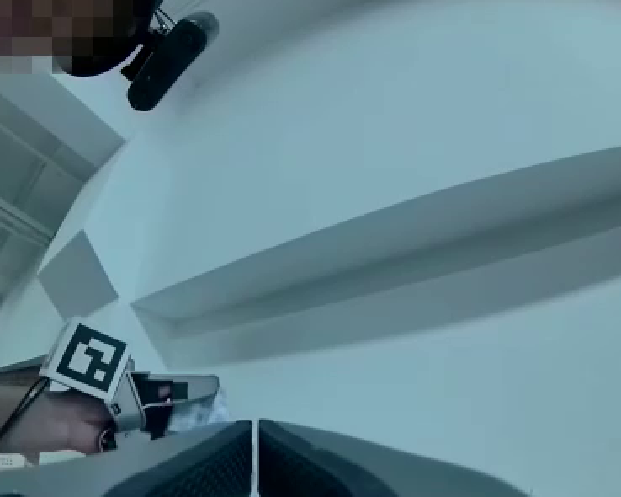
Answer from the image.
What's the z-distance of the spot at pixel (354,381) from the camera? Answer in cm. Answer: 39.7 centimetres
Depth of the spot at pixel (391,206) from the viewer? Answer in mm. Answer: 387 millimetres
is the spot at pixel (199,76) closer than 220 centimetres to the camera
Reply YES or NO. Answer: YES
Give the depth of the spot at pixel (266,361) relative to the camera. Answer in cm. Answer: 46.9 centimetres
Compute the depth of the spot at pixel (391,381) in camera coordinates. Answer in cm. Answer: 37.9 centimetres
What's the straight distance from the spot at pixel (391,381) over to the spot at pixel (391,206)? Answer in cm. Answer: 27.2 centimetres
